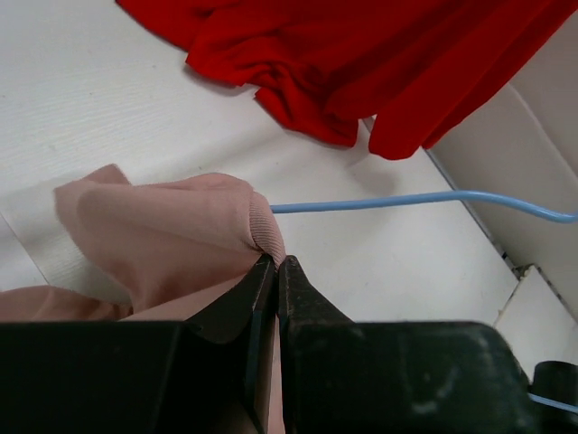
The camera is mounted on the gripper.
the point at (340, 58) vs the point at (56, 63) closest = the point at (56, 63)
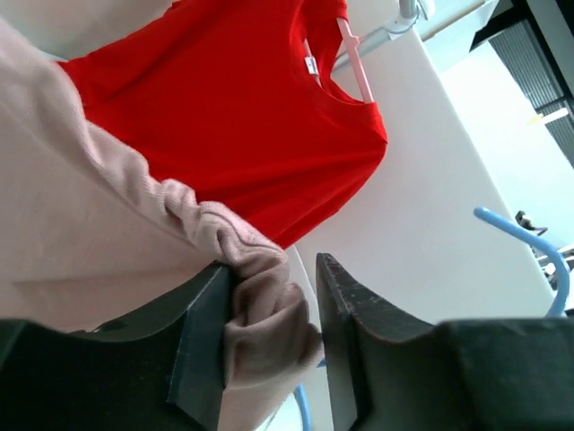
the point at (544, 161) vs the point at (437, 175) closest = the point at (437, 175)
